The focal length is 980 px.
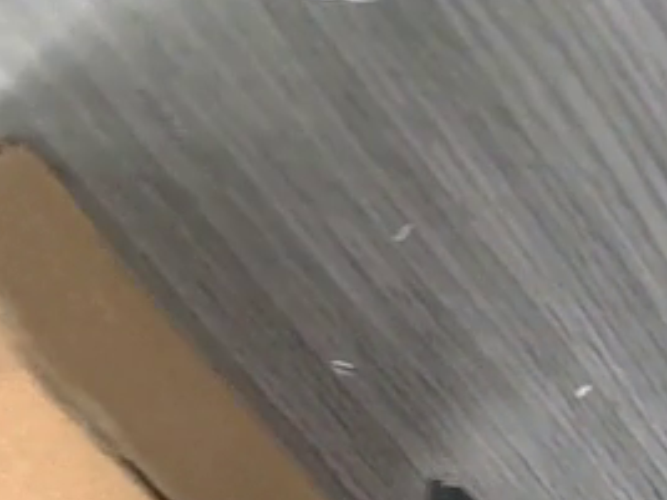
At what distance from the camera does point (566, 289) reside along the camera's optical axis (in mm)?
164

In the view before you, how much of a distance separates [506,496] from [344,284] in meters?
0.050

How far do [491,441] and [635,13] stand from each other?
7.4 centimetres

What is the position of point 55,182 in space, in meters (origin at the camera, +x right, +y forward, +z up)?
(-0.043, 0.156, 0.010)

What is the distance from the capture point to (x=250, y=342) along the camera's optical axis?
0.165 m

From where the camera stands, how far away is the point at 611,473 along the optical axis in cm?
17.3

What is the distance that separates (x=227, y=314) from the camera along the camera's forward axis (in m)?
0.163

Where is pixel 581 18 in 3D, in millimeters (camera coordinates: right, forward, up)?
(38, 154, 35)

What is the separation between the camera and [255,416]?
0.168 meters

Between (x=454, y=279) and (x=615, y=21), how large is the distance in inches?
1.84

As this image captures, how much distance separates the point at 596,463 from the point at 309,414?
0.053 metres

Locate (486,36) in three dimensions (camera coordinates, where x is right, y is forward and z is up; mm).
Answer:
(23, 154, 32)

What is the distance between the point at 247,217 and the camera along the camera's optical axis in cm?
15.9

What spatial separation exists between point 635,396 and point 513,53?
0.207 ft

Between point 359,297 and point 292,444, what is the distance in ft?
0.096

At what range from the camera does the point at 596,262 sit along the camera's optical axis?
16.3 cm

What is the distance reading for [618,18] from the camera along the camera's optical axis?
0.505ft

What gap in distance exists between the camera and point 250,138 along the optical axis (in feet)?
0.513
